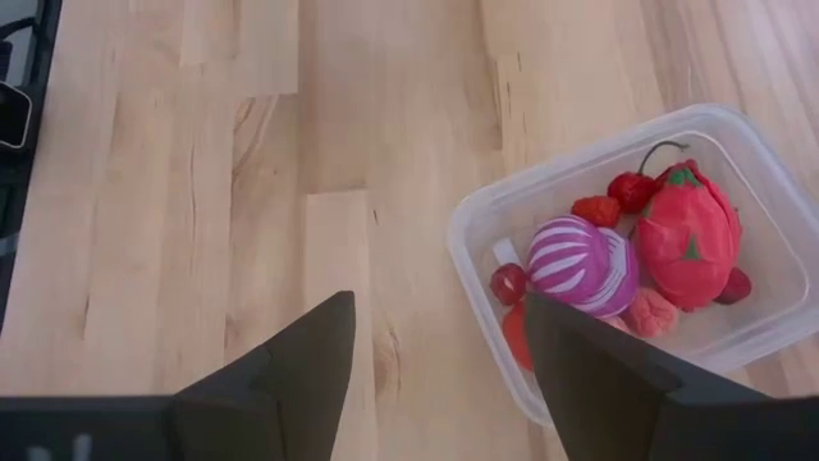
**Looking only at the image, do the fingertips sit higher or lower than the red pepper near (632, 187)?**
lower

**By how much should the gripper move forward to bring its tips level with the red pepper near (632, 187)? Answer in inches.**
5 inches

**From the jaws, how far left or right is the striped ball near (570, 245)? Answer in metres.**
0.07 metres to the right

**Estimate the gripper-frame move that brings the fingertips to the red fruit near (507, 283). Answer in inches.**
2 inches to the right, 2 inches down and 4 inches forward

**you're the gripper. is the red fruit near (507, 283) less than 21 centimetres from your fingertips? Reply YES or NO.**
YES

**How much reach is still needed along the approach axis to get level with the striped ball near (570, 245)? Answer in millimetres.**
99 millimetres

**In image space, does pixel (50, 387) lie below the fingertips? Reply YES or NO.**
YES

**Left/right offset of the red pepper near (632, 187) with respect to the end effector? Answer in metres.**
0.12 metres to the right

